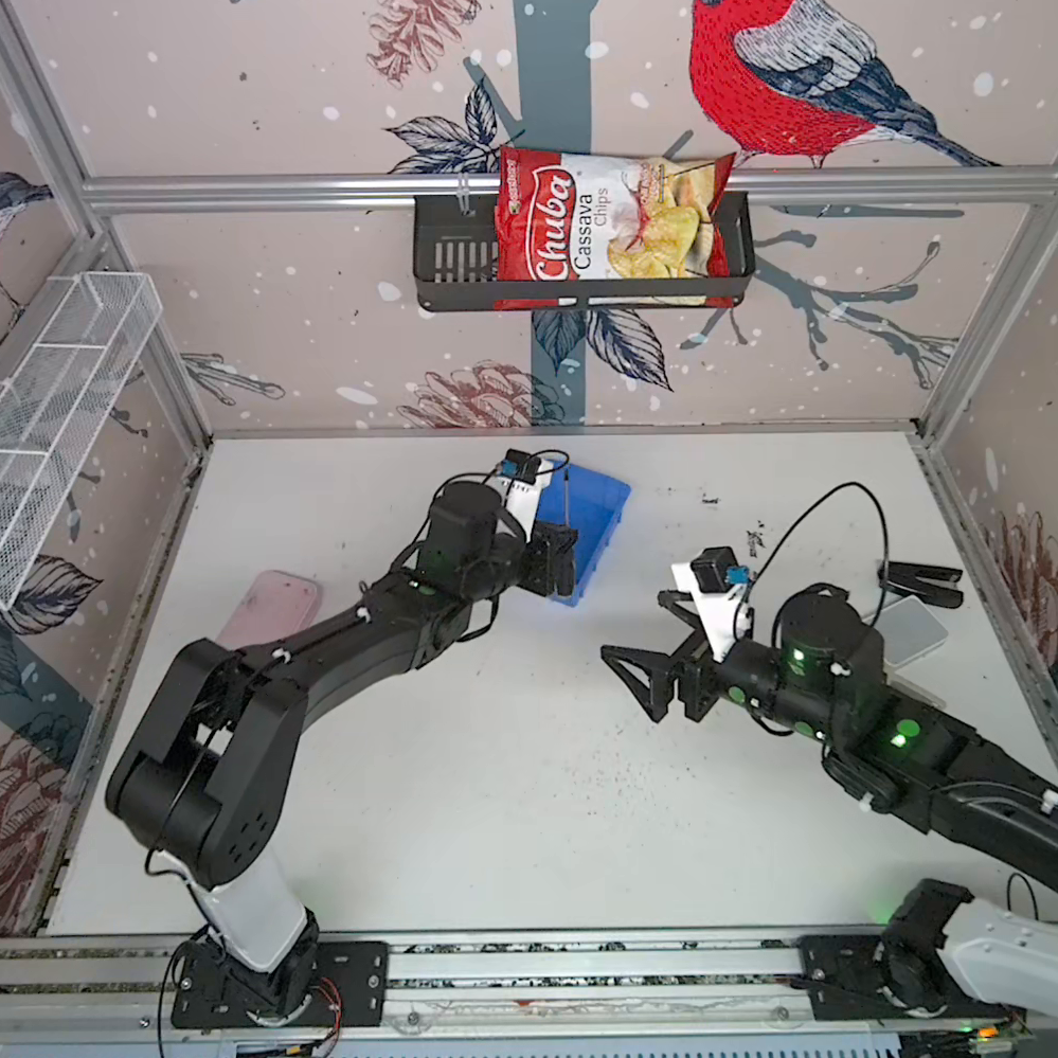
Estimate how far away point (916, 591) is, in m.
1.016
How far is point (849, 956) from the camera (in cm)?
75.6
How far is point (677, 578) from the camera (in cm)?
65.4
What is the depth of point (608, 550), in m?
1.082
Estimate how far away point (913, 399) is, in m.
1.228
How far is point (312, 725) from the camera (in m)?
0.550
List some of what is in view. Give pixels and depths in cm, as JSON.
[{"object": "black stapler", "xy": [928, 584], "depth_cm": 101.9}]
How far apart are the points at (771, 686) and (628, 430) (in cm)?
69.6
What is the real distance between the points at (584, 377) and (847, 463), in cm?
43.5
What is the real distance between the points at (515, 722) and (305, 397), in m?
0.626
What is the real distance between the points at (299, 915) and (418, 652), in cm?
24.0
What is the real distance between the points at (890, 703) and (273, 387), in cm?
97.4
